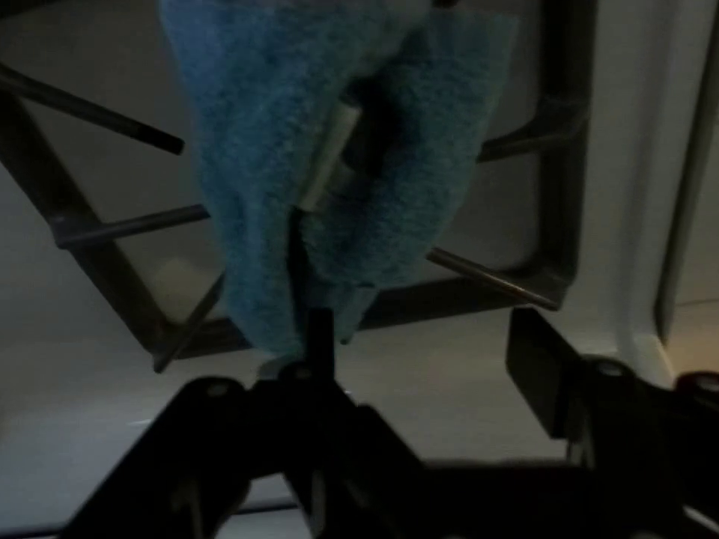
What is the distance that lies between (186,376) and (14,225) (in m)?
0.15

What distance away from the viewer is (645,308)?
1.071 ft

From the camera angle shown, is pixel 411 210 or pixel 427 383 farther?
pixel 427 383

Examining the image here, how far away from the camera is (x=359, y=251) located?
0.501 ft

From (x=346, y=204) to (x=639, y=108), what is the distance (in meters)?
0.17

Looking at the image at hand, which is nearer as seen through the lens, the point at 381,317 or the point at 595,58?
the point at 595,58

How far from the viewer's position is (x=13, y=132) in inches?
9.71

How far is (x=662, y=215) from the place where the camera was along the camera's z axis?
0.28 meters

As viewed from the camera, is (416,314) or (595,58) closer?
(595,58)

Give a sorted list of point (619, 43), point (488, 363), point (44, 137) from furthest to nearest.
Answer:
1. point (488, 363)
2. point (44, 137)
3. point (619, 43)

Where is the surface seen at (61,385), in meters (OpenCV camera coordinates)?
(-0.213, 0.083, 0.379)

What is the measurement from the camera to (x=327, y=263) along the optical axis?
0.15 metres

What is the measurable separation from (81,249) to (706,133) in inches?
12.04

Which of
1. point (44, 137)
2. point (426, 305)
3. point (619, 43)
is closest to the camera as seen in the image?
point (619, 43)

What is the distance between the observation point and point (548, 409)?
143 millimetres

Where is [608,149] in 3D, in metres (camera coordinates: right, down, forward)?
(0.114, -0.055, 0.262)

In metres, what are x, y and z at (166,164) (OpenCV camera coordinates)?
(-0.096, -0.052, 0.268)

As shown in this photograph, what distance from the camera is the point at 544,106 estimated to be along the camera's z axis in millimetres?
246

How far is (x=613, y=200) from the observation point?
0.921ft

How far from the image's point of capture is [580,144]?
0.26 metres

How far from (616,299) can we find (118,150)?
0.28 m

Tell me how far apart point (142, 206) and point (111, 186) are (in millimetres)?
18

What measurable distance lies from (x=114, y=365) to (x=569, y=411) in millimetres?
317
